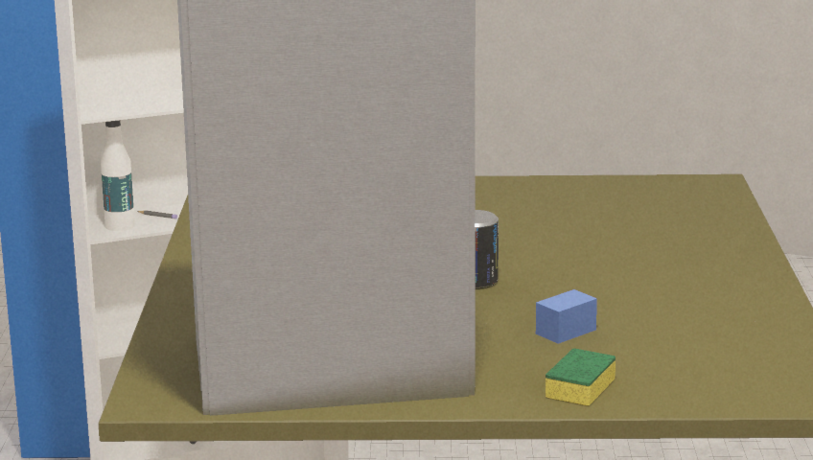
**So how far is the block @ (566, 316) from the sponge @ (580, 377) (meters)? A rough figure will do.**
About 0.2 m, straight-line.

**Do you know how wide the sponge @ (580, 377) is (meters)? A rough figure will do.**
Roughly 0.1 m.

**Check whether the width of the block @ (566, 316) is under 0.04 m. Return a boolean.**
false

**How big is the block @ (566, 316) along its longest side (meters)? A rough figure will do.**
Somewhere around 0.1 m.

